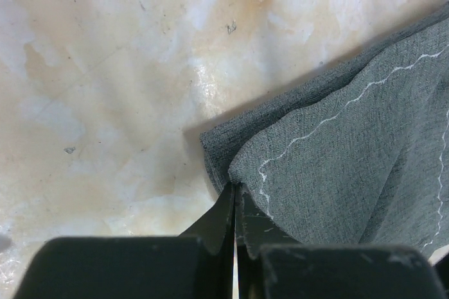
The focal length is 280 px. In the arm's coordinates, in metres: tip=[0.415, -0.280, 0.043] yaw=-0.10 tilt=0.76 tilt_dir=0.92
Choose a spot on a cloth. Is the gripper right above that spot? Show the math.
Cloth: pixel (342, 152)
Going straight down, the gripper lands at: (223, 180)
Gap right in the image ≈ 0.095 m
Gap up in the image ≈ 0.007 m
Image right, in the arm's axes = (cos(yaw), sin(yaw)) = (cos(-0.10), sin(-0.10)) = (0.995, -0.100)
Image up, in the arm's axes = (-sin(yaw), cos(yaw)) = (0.100, 0.995)
Move = gap right × image right + gap up × image up = 0.095 × (0.995, -0.100) + 0.007 × (0.100, 0.995) = (0.095, -0.003) m
Target = tip + move = (0.415, -0.280) + (0.095, -0.003) = (0.510, -0.283) m
Length of the move = √(0.095² + (-0.003)²) = 0.095 m
Lined up (within 0.02 m)? 0.095 ≥ 0.02, so no
